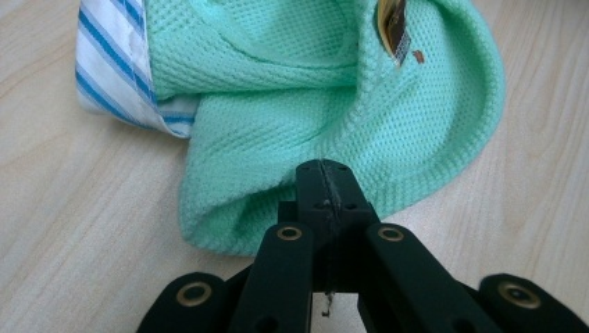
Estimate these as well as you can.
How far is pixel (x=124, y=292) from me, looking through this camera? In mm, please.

99 millimetres.

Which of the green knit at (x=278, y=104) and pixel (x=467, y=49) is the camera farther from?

Pixel (x=467, y=49).

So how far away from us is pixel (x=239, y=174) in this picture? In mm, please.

89 millimetres.

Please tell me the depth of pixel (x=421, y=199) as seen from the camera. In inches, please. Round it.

4 inches.

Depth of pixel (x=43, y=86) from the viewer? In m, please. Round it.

0.11 metres.

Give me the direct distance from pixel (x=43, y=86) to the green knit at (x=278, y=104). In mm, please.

93 millimetres.

